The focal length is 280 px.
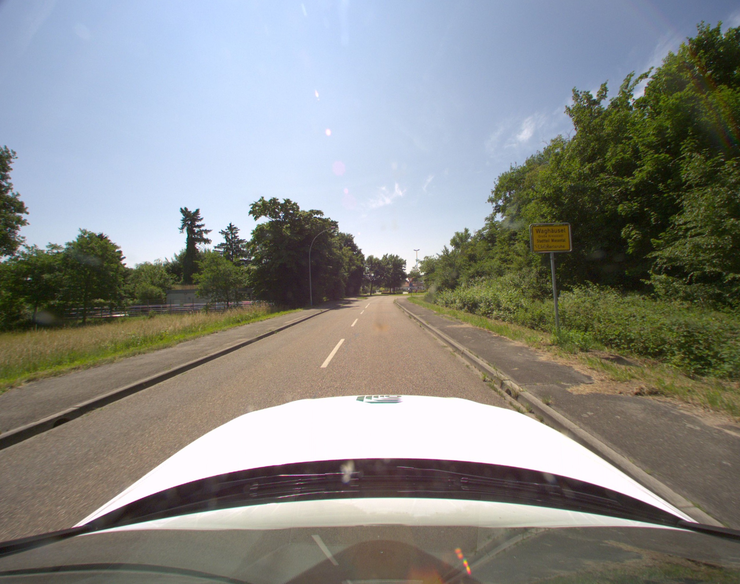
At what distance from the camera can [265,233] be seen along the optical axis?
28.4 metres

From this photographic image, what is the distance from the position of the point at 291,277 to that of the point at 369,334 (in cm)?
2095

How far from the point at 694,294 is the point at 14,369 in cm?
2141

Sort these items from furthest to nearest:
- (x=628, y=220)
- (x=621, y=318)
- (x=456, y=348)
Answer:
(x=628, y=220), (x=621, y=318), (x=456, y=348)

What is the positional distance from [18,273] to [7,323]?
6.80 metres

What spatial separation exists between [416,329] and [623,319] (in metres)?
6.10

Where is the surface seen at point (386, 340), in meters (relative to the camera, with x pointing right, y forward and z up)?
(0.34, 8.21, -1.48)

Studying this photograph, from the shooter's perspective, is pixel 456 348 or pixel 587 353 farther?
pixel 456 348

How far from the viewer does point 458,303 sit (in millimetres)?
21966

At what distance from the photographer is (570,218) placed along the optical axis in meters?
17.8

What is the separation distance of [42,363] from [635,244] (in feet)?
79.9

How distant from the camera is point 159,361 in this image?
6.27m

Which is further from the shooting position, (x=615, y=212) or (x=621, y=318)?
(x=615, y=212)

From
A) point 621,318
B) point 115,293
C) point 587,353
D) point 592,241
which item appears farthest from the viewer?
point 115,293

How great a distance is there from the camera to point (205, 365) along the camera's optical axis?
6209 millimetres

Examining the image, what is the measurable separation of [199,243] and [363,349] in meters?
67.6

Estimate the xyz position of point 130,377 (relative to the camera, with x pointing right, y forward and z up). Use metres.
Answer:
(-4.55, 5.15, -1.60)

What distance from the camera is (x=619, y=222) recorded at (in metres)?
14.7

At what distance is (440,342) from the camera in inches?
303

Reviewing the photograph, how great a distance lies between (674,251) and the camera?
1074cm

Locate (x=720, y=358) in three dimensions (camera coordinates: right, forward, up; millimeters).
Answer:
(6656, 5340, -1303)

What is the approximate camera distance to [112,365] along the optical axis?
5943 mm

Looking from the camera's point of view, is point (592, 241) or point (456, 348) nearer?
point (456, 348)
